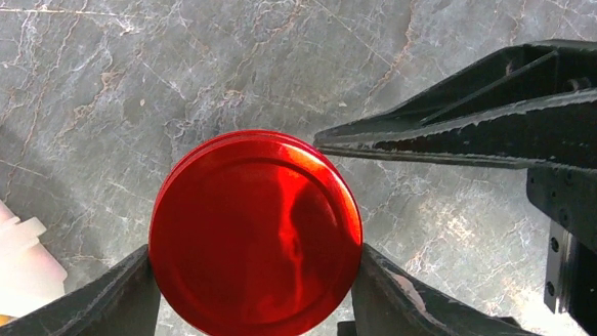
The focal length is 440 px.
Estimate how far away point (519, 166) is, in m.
0.12
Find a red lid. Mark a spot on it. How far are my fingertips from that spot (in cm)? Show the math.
Where the fingertips would meet: at (255, 253), depth: about 14.9 cm
Red lid: at (255, 235), depth: about 12.6 cm
Forward = object depth - fingertip depth = 12.6 - 14.9 = -2.3 cm
Right of the fingertips: about 0.0 cm
Down from the fingertips: about -0.8 cm
Straight-line distance = sqrt(forward^2 + right^2 + down^2) = sqrt((-2.3)^2 + 0.0^2 + (-0.8)^2) = 2.4 cm
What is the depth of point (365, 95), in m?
0.24
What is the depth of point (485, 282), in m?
0.27
